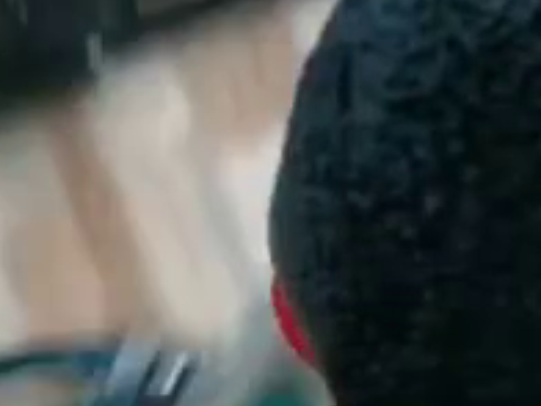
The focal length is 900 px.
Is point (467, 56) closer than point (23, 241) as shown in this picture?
Yes

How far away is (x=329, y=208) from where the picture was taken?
70 millimetres

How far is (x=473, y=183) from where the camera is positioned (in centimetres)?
6.7

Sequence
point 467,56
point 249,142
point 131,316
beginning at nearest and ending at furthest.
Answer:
point 467,56 → point 131,316 → point 249,142

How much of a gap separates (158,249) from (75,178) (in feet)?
0.250

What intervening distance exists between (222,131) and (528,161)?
1.600 feet

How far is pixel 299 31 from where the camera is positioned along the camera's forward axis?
59.1 centimetres

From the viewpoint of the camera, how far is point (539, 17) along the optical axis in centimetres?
6.6

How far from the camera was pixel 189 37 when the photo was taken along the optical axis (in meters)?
0.600

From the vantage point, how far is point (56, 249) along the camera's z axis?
1.686ft

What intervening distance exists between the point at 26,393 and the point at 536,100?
0.431 m

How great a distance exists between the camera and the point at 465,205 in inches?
2.63

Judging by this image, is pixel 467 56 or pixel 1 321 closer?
pixel 467 56

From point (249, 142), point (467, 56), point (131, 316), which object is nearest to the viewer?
point (467, 56)

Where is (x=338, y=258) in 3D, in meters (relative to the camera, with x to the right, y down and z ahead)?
(0.005, 0.004, 0.070)

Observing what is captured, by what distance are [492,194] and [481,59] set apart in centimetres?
1.0

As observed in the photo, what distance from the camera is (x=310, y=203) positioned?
72 millimetres

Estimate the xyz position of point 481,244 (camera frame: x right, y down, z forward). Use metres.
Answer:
(0.016, 0.003, 0.067)

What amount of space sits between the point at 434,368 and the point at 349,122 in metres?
0.021

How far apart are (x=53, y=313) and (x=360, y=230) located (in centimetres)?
44.1

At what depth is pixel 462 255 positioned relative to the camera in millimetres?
68

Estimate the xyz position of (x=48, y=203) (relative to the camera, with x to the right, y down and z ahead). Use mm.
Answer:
(-125, 1, 535)
